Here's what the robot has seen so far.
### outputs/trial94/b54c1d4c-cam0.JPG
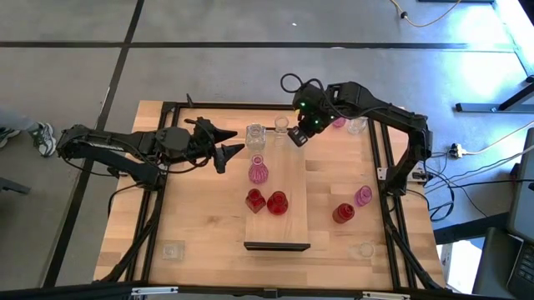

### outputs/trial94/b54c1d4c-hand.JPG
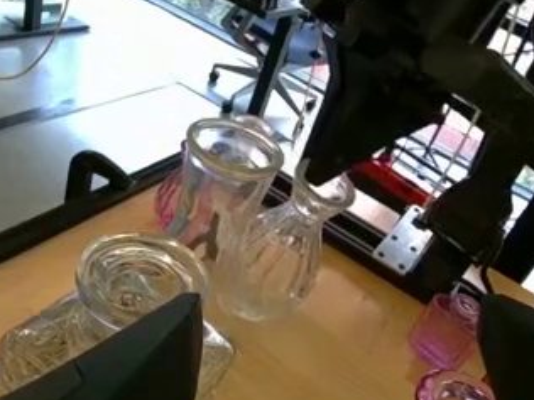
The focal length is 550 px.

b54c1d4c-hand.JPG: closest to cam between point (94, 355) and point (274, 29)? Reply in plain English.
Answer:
Point (94, 355) sits closer.
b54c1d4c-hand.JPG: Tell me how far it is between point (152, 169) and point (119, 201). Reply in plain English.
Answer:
Straight line: 7.1 cm.
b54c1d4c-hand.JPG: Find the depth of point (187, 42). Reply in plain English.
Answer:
Roughly 338.9 cm.
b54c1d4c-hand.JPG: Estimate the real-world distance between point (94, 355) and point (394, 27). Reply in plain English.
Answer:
Roughly 24.5 cm in a straight line.
